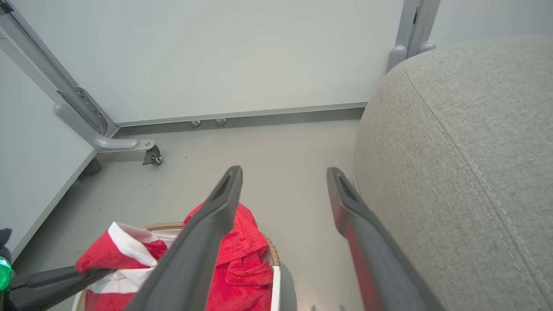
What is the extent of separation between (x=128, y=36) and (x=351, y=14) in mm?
561

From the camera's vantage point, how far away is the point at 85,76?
63.7cm

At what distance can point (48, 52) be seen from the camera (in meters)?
0.573

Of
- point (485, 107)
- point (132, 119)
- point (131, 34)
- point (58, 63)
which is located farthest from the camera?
point (132, 119)

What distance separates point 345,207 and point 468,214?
14.0 cm

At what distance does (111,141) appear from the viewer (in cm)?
67.3

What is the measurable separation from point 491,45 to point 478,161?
0.189 meters

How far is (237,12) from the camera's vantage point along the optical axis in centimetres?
48.4

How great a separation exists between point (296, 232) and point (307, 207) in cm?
6.7

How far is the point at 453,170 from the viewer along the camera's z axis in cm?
17.5

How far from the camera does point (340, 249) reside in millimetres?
441

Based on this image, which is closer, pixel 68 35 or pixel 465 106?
pixel 465 106

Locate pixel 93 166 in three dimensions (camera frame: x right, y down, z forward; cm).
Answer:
(-63.0, 4.0, 72.0)

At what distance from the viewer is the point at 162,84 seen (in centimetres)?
64.1

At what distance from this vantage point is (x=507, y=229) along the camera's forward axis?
132 millimetres

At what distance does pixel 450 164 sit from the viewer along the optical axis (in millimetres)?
179

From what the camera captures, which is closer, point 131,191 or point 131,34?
point 131,34

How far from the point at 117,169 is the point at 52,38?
16.53 inches

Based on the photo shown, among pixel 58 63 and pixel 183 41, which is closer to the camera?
pixel 183 41

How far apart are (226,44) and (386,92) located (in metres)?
0.424

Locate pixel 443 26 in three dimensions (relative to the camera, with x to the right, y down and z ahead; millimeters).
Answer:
(388, -299, 471)

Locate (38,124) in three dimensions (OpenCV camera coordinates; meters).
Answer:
(-0.623, -0.083, 0.527)

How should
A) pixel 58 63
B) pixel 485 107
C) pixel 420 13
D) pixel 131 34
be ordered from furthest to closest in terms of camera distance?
pixel 58 63 → pixel 131 34 → pixel 420 13 → pixel 485 107
